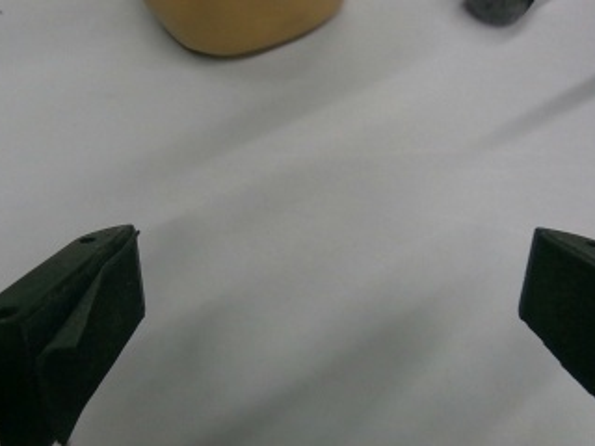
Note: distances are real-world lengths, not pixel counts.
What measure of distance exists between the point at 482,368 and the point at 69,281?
108mm

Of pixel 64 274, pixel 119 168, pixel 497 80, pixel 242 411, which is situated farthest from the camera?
pixel 497 80

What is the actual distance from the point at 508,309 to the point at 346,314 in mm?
50

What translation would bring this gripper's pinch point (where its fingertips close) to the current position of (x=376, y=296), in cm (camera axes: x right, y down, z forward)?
(1.5, 1.4, 0.8)

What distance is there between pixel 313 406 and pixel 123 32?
0.489 ft

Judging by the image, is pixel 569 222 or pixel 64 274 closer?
pixel 64 274

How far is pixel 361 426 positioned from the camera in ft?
0.348

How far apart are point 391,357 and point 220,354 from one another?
0.157 ft

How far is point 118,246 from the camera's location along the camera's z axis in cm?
8.2

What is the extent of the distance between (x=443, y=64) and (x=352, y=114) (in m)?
0.048

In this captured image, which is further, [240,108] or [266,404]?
[240,108]

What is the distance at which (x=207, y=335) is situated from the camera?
0.112 metres

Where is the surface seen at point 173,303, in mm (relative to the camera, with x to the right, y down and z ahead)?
(-35, 23, 114)

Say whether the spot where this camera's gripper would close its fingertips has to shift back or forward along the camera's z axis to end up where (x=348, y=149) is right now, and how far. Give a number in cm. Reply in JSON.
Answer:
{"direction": "forward", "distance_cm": 2.8}

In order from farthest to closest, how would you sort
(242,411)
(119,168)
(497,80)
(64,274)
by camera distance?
(497,80), (119,168), (242,411), (64,274)

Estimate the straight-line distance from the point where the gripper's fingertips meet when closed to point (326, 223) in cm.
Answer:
1.7

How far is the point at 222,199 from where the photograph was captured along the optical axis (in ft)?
0.424

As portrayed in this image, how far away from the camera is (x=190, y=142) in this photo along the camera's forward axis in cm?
13.7

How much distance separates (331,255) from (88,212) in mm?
76

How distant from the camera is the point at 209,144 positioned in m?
0.137

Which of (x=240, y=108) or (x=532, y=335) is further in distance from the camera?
(x=240, y=108)

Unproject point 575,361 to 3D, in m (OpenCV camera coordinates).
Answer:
(0.054, 0.027, 0.079)

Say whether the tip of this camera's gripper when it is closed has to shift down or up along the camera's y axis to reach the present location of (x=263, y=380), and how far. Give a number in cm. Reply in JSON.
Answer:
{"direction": "down", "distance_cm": 3.5}

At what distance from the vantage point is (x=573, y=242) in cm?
8.3

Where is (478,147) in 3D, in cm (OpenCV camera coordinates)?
(6.6, -2.7, 14.7)

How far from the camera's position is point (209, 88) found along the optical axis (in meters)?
0.147

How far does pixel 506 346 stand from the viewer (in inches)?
4.68
